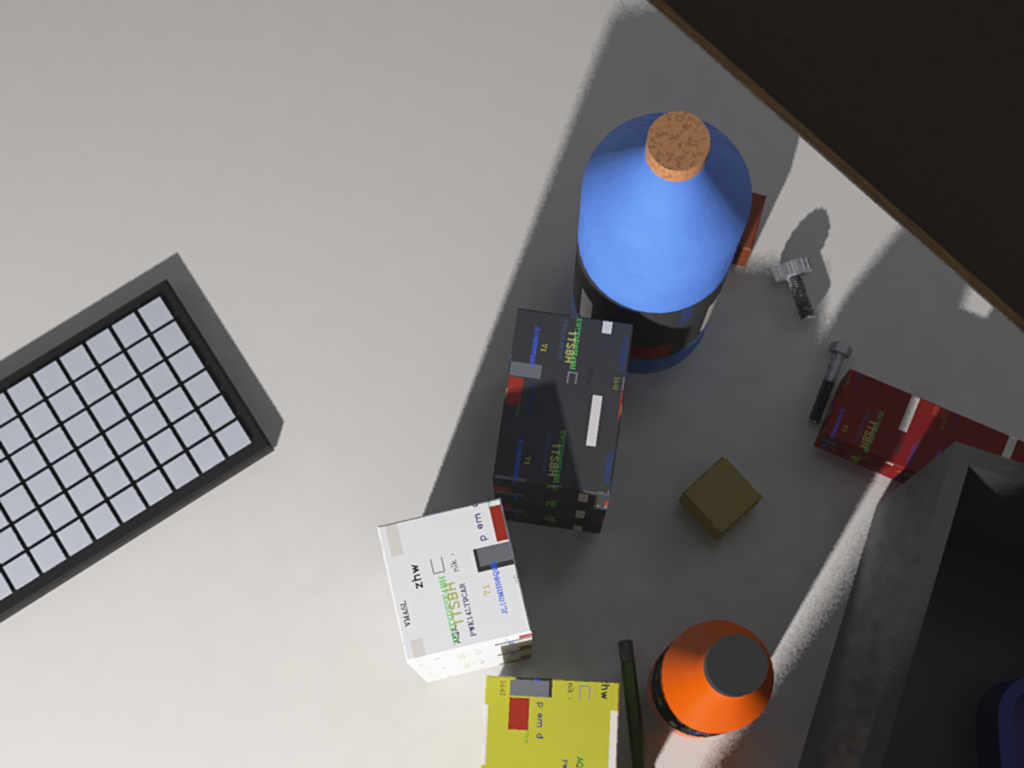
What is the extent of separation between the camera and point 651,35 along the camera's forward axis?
1.219 metres

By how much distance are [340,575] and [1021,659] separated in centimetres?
42.1

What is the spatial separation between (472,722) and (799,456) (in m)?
0.262

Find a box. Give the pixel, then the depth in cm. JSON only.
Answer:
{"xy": [456, 590], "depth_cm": 95.0}

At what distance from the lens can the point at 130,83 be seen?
121.5 centimetres

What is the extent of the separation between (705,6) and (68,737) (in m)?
1.249

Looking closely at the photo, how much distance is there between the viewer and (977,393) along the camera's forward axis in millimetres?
1166

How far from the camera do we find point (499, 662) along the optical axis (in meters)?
1.109

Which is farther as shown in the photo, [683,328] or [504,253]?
[504,253]

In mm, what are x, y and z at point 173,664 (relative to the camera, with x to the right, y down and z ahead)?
(-208, 172, 1135)

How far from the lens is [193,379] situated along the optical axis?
1155 millimetres

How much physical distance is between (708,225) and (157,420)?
1.326 ft

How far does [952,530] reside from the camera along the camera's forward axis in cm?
109.9

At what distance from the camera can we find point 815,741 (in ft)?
3.538

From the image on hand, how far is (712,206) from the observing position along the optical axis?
91.7 centimetres

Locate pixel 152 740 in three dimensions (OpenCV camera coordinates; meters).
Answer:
(-0.219, 0.217, 1.125)

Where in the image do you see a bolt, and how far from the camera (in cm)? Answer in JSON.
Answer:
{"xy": [829, 379], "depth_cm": 115.8}

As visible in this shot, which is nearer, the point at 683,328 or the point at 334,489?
the point at 683,328
